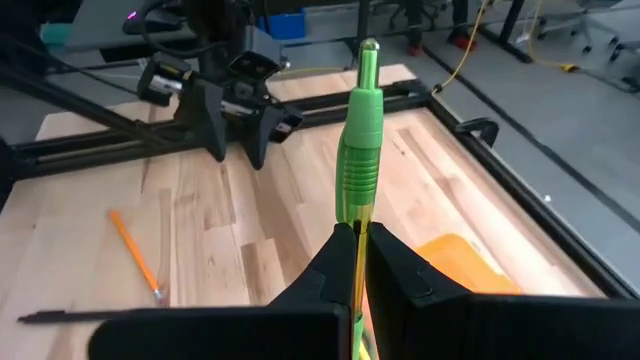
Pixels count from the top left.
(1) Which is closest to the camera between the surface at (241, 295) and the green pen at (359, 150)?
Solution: Checking the surface at (241, 295) against the green pen at (359, 150), the one with less depth is the green pen at (359, 150).
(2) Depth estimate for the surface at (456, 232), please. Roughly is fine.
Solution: The camera is separated from the surface at (456, 232) by 45 cm.
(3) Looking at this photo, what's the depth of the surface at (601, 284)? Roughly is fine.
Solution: The surface at (601, 284) sits 39 cm from the camera.
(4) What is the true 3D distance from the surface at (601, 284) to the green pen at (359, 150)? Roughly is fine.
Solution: Going straight from the surface at (601, 284) to the green pen at (359, 150) covers 46 cm.
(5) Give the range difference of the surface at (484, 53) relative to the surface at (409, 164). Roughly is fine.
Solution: From the viewpoint, the surface at (484, 53) is farther than the surface at (409, 164) by approximately 245 cm.
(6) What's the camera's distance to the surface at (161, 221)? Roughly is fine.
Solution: The distance from the camera to the surface at (161, 221) is 45 cm.
